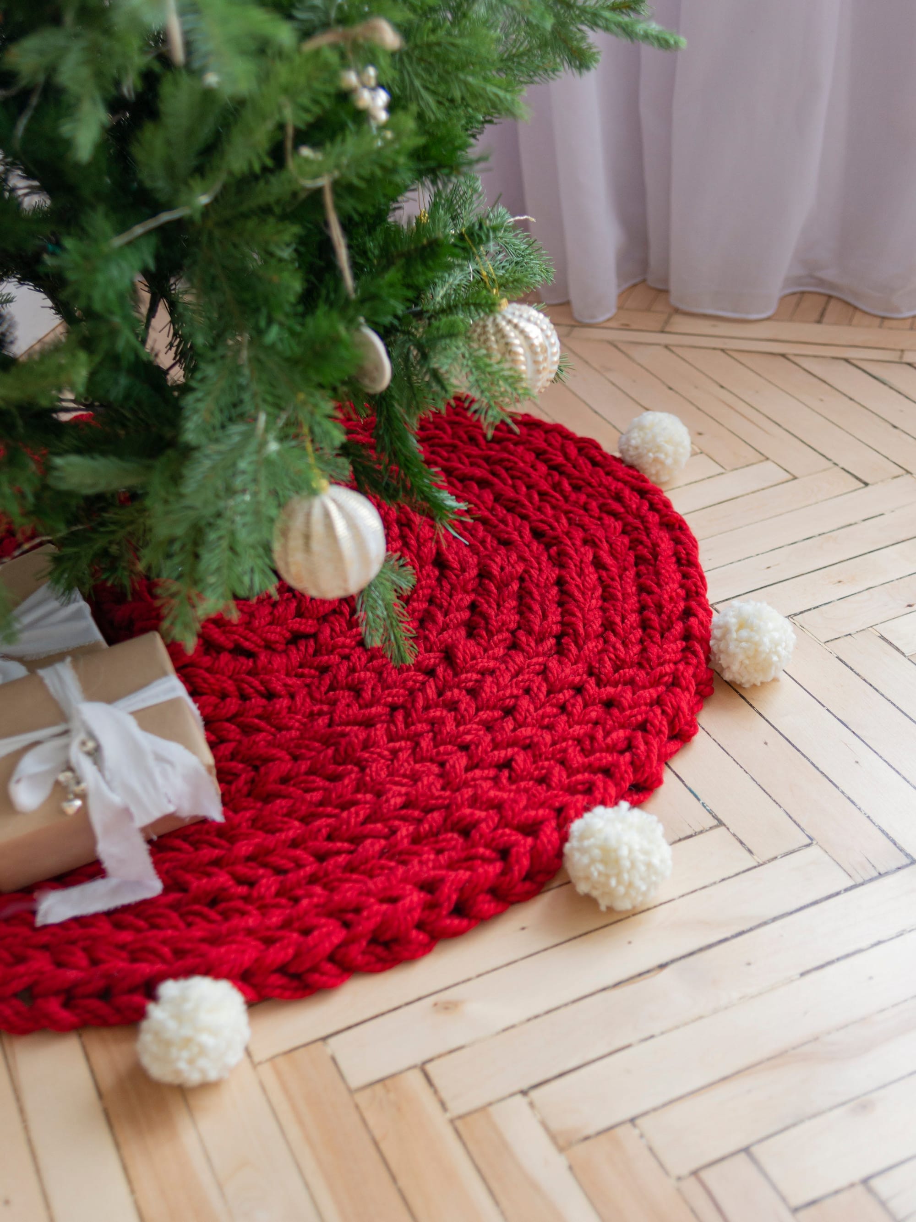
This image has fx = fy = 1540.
| the light wood floor plank at 474,952 range from camera | 107.3 centimeters |
| width of the white ornament on tree at 329,543 in scene | 7.3 centimeters |
| est. length of the light wood floor plank at 474,952 | 36.3 centimeters |
| true width of the artificial fir branch at 389,611 | 3.9 centimeters |
